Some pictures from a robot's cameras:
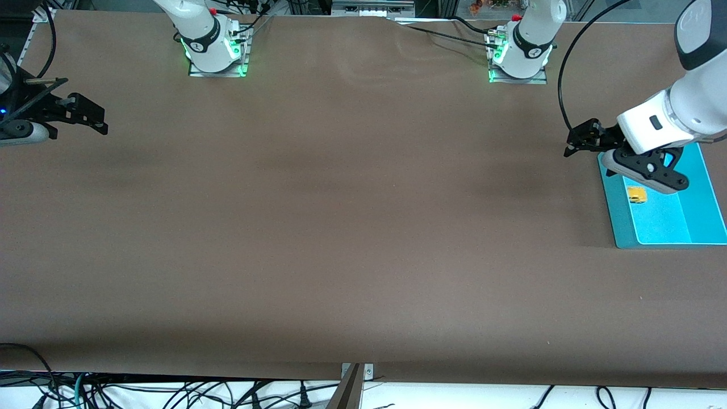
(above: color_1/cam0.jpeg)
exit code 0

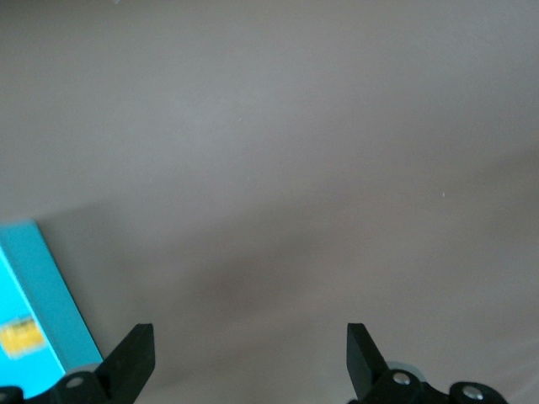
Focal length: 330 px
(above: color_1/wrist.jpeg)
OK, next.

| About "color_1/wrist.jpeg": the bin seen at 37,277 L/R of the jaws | Left. |
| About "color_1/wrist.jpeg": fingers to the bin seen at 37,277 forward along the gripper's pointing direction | 27.4 centimeters. |
